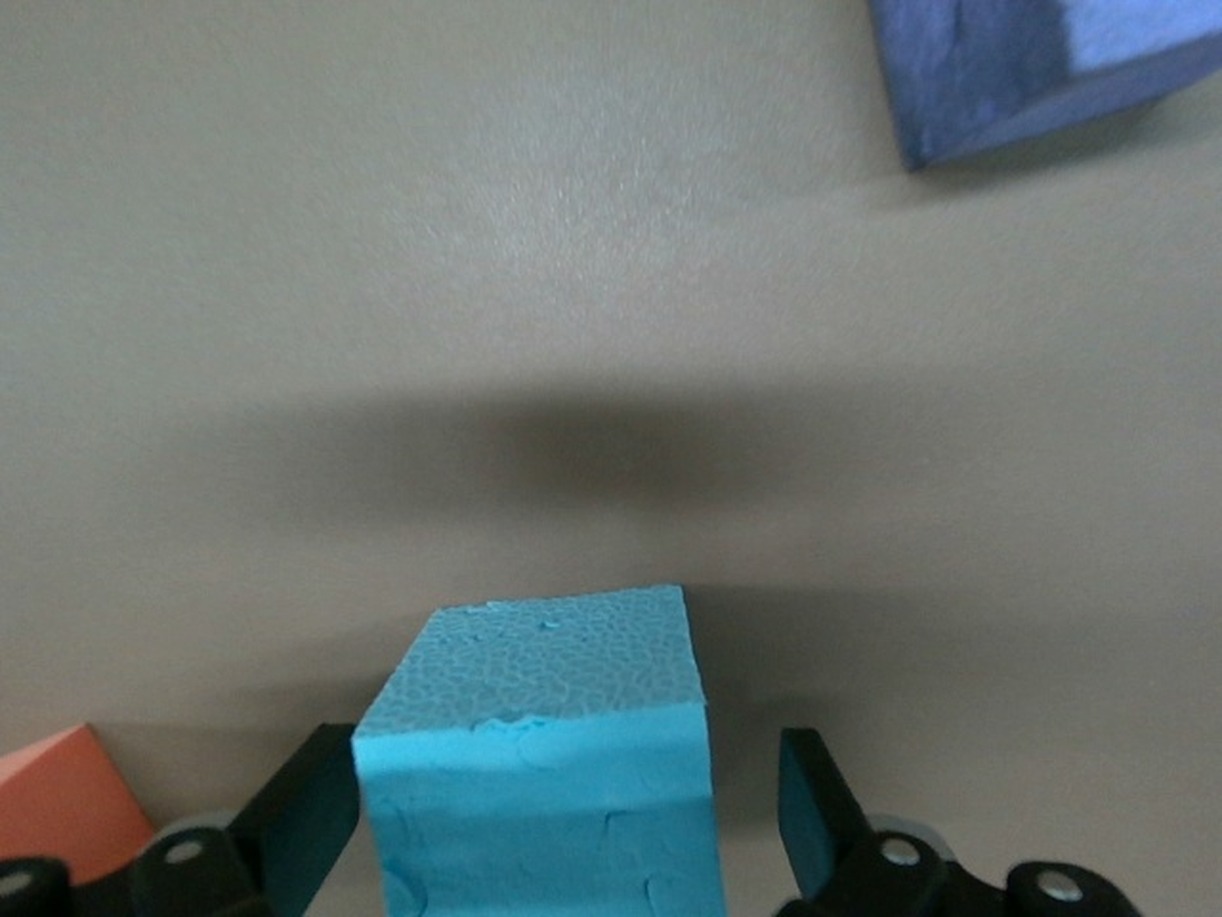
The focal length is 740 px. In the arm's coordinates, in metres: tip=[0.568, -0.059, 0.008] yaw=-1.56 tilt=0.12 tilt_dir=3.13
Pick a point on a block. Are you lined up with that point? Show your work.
Block: pixel (531, 746)
Spot straight below the gripper: (570, 746)
Offset right in the picture: about -0.003 m
Offset up in the picture: about 0.027 m
Picture right, in the arm's axes = (cos(yaw), sin(yaw)) = (cos(-1.56), sin(-1.56)) = (0.011, -1.000)
Picture up, in the arm's axes = (-sin(yaw), cos(yaw)) = (1.000, 0.011)
Move = offset right * picture right + offset up * picture up = -0.003 * (0.011, -1.000) + 0.027 * (1.000, 0.011) = (0.027, 0.003) m
Goal = tip + move = (0.568, -0.059) + (0.027, 0.003) = (0.595, -0.056) m
Length of the move = sqrt(0.027^2 + 0.003^2) = 0.027 m
Lined up (within 0.02 m)? 0.027 >= 0.02, so no
